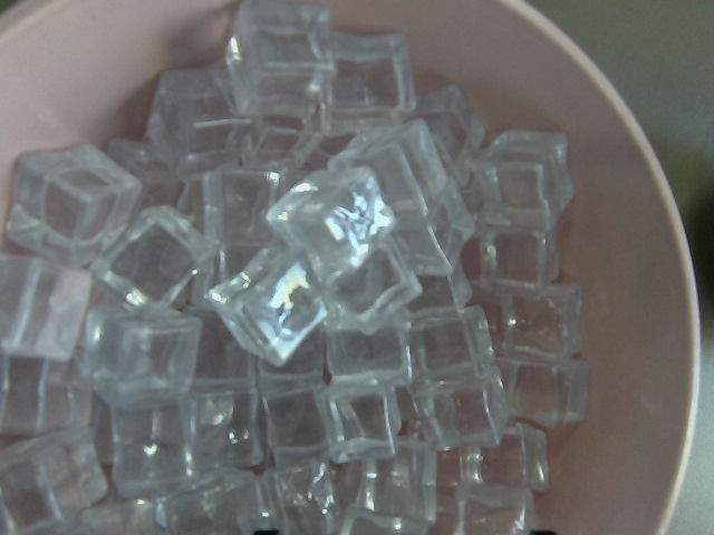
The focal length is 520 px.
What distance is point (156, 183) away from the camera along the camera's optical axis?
14.0 centimetres

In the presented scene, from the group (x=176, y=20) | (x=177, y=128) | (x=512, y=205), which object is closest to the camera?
(x=176, y=20)

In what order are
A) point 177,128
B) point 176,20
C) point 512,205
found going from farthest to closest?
point 512,205 > point 177,128 > point 176,20

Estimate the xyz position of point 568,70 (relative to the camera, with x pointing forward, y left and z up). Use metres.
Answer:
(0.130, -0.053, 0.049)

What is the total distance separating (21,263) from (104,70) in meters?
0.05

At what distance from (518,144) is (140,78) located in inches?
4.07

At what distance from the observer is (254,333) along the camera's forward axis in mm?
138

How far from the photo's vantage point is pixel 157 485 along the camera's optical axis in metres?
0.14

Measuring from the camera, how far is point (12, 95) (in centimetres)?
10.1

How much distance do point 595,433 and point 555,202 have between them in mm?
75

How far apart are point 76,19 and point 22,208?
0.05m

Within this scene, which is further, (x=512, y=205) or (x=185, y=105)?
(x=512, y=205)

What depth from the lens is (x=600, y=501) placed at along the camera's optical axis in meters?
0.16

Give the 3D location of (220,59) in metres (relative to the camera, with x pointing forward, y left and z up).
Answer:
(0.133, 0.035, 0.053)

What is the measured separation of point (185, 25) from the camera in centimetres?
11.7

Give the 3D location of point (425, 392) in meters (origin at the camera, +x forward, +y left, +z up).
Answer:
(0.165, -0.022, -0.041)

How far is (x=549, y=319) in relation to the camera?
0.16m

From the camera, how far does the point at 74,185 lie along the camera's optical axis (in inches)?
4.87

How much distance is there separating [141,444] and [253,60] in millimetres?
105

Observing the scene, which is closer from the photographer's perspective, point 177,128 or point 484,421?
point 177,128

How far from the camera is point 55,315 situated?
12.2 centimetres
